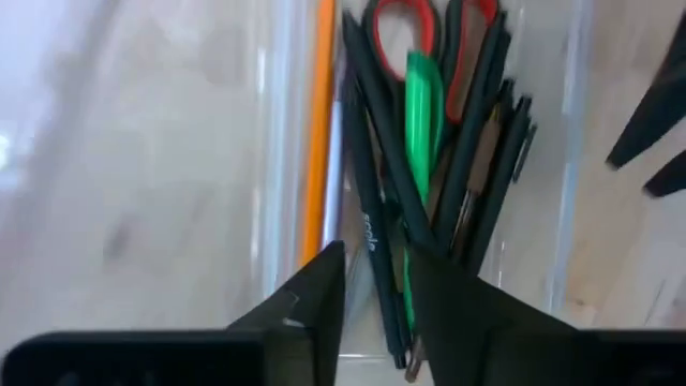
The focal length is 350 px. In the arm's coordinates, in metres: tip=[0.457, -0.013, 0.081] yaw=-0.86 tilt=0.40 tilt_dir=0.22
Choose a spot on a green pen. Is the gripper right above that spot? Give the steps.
Green pen: pixel (421, 107)
Spot straight below the gripper: (342, 235)
Offset right in the picture: about 0.032 m
Offset up in the picture: about 0.058 m
Picture right, in the arm's axes = (cos(yaw), sin(yaw)) = (cos(-0.86), sin(-0.86)) = (0.652, -0.758)
Picture up, in the arm's axes = (-sin(yaw), cos(yaw)) = (0.758, 0.652)
Move = offset right * picture right + offset up * picture up = 0.032 * (0.652, -0.758) + 0.058 * (0.758, 0.652) = (0.065, 0.014) m
New position = tip + move = (0.457, -0.013) + (0.065, 0.014) = (0.522, 0.001) m
Distance to move = sqrt(0.065^2 + 0.014^2) = 0.066 m
Lined up (within 0.02 m)? 0.066 >= 0.02, so no
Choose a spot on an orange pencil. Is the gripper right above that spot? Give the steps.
Orange pencil: pixel (316, 140)
Spot straight below the gripper: (342, 235)
Offset right in the picture: about -0.013 m
Offset up in the picture: about 0.045 m
Picture right, in the arm's axes = (cos(yaw), sin(yaw)) = (cos(-0.86), sin(-0.86)) = (0.652, -0.758)
Picture up, in the arm's axes = (-sin(yaw), cos(yaw)) = (0.758, 0.652)
Move = offset right * picture right + offset up * picture up = -0.013 * (0.652, -0.758) + 0.045 * (0.758, 0.652) = (0.026, 0.039) m
New position = tip + move = (0.457, -0.013) + (0.026, 0.039) = (0.483, 0.026) m
Distance to move = sqrt(0.026^2 + 0.039^2) = 0.047 m
Lined up (within 0.02 m)? 0.047 >= 0.02, so no
